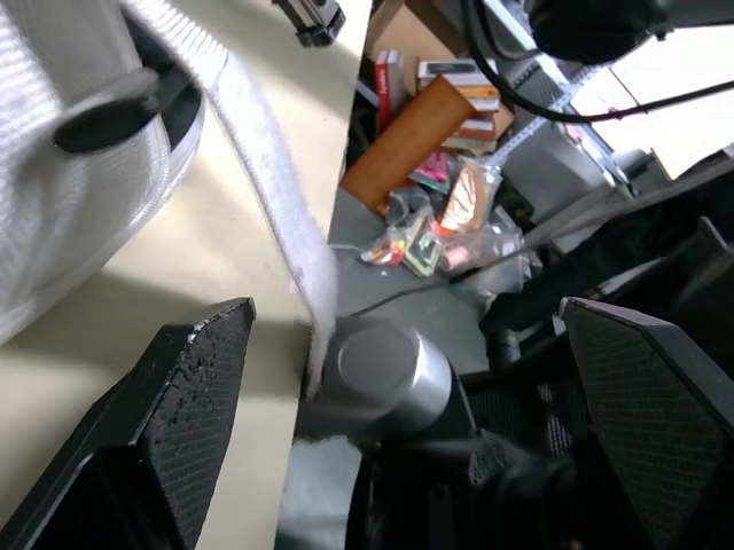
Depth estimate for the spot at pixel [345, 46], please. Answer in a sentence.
It's about 265 millimeters away.
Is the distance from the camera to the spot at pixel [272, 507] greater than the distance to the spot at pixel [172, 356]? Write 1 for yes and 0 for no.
1
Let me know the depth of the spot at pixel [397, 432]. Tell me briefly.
Maybe 331 millimeters.
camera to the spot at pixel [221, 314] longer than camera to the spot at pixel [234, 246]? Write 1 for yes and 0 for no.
0
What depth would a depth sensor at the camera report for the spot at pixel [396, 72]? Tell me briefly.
Around 1366 millimeters.
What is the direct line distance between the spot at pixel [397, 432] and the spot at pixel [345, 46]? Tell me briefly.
Straight line: 262 millimeters.
